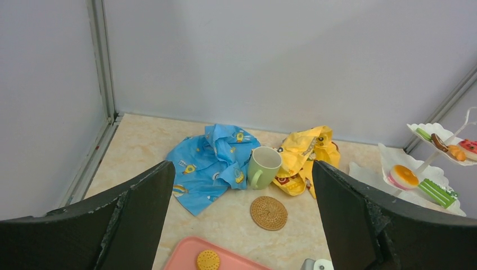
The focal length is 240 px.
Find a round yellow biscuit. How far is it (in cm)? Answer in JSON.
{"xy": [207, 258], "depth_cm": 49.7}
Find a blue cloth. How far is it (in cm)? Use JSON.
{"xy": [209, 157], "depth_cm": 70.3}
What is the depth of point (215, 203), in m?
0.615
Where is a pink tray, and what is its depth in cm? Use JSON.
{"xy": [193, 244], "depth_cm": 51.8}
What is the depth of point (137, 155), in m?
0.676
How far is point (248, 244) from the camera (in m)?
0.551
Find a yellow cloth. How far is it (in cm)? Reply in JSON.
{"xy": [309, 146], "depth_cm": 73.3}
